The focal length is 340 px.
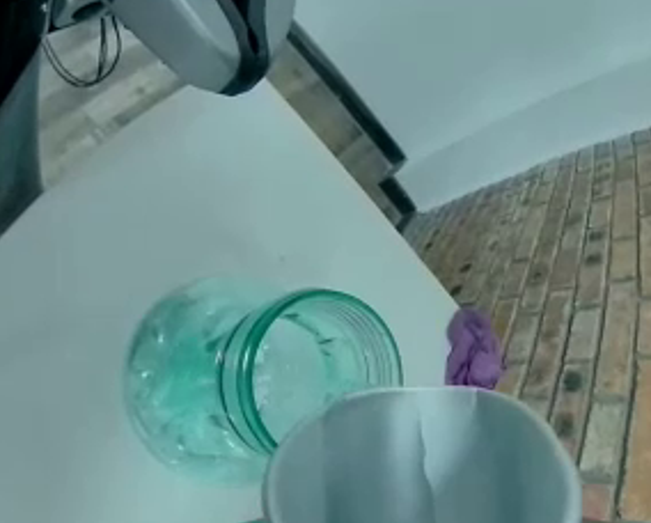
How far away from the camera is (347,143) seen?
5.182 feet

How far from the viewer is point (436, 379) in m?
0.457

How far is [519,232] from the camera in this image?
2.707 ft

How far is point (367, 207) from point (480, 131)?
101.0 cm

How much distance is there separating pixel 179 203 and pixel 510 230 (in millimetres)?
825

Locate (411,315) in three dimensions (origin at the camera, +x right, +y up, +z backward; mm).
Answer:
(117, -72, -463)

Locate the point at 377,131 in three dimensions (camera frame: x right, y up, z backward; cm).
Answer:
(21.5, 59.7, -159.1)

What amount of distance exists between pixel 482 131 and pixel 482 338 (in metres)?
1.023

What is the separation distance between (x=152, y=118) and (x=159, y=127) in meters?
0.012

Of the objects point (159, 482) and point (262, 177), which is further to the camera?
point (262, 177)

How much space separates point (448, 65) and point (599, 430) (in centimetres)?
129.2

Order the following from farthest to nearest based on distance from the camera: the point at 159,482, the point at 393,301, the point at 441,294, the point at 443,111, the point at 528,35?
the point at 443,111, the point at 528,35, the point at 441,294, the point at 393,301, the point at 159,482

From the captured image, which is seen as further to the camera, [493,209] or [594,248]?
[493,209]

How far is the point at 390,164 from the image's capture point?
1660 millimetres

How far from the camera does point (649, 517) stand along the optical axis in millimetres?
195

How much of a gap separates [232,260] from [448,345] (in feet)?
1.072

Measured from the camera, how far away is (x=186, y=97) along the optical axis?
379mm

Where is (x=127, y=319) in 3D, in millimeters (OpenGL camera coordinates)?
(-173, -43, -295)

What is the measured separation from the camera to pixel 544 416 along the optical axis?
398 millimetres

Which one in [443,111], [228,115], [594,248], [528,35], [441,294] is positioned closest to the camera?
[228,115]

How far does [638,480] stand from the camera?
23.5 centimetres

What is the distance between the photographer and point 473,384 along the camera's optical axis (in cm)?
43.0

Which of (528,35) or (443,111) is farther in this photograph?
(443,111)
